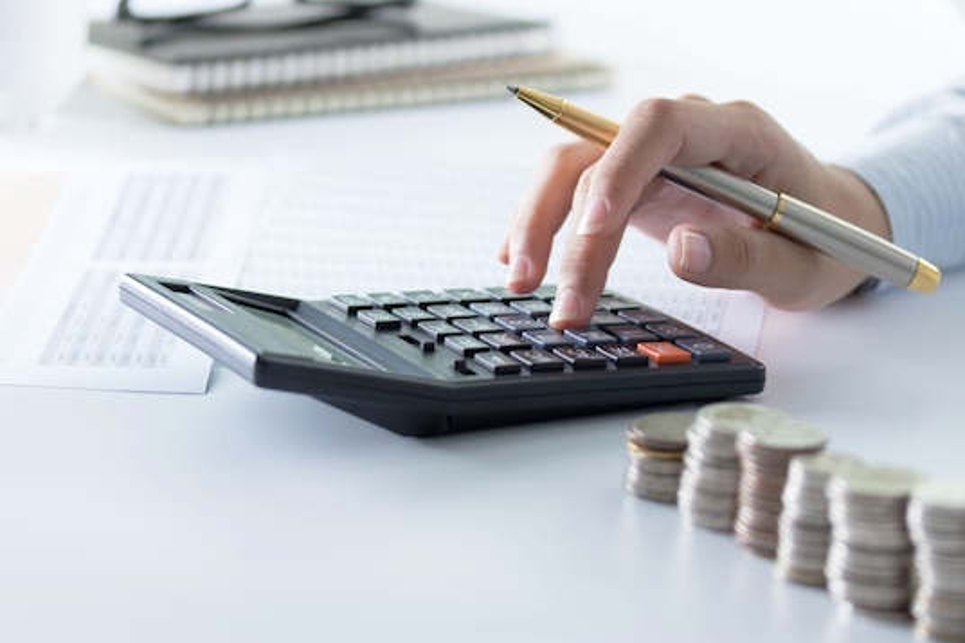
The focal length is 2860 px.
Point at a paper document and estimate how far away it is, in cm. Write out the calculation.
Pixel: (440, 242)
Edges: (267, 209), (760, 303)
Apparent size = √((760 − 267)² + (303 − 209)²) = 502 px
True size ≈ 17.9 cm
Depth = focal length × true size / apparent size = 2860 × 17.9 / 502 = 102.0 cm
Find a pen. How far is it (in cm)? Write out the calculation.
Pixel: (760, 202)
Edges: (508, 87), (937, 285)
Apparent size = √((937 − 508)² + (285 − 87)²) = 472 px
True size ≈ 15.2 cm
Depth = focal length × true size / apparent size = 2860 × 15.2 / 472 = 92.1 cm
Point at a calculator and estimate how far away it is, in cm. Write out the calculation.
Pixel: (450, 350)
Edges: (121, 296), (764, 377)
Apparent size = √((764 − 121)² + (377 − 296)²) = 648 px
True size ≈ 19.6 cm
Depth = focal length × true size / apparent size = 2860 × 19.6 / 648 = 86.5 cm
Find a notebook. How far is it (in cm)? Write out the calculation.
Pixel: (360, 89)
Edges: (101, 89), (609, 74)
Apparent size = √((609 − 101)² + (89 − 74)²) = 508 px
True size ≈ 21.7 cm
Depth = focal length × true size / apparent size = 2860 × 21.7 / 508 = 122.2 cm
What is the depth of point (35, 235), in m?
1.001
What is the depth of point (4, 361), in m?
0.901
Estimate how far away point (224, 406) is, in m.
0.873
